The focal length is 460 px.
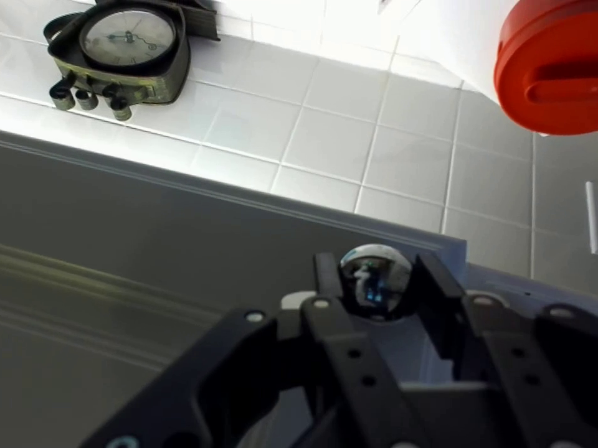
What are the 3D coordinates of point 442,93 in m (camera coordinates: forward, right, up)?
(0.720, 0.225, 0.206)

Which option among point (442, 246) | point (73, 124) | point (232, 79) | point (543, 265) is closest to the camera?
point (442, 246)

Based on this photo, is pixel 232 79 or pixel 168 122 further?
pixel 232 79

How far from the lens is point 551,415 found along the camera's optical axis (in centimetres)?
7.7

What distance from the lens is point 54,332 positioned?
7.10 inches

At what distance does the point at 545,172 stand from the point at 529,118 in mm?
286

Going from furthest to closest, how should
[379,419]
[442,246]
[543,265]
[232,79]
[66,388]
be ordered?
[232,79] > [543,265] > [442,246] > [66,388] > [379,419]

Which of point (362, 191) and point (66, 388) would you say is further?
point (362, 191)

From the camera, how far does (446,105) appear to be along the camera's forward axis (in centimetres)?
70.5

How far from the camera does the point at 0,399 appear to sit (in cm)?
16.7

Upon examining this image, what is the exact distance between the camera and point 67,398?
16.7 cm

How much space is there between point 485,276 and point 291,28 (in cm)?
62.3

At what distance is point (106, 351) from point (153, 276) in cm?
3.4

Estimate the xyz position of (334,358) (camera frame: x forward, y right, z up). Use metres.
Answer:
(0.096, 0.007, -0.028)

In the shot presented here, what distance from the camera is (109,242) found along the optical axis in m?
0.199

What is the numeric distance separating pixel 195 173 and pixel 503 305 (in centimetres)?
53.3

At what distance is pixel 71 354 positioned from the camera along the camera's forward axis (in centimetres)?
17.6

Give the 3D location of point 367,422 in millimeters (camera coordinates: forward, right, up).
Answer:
(76, 11, -33)

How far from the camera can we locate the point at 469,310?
0.404 ft

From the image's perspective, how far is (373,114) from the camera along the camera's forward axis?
0.688 meters

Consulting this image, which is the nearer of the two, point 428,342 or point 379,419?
point 379,419

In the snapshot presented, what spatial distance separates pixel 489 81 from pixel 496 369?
0.409 meters

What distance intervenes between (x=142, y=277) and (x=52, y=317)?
0.038 meters
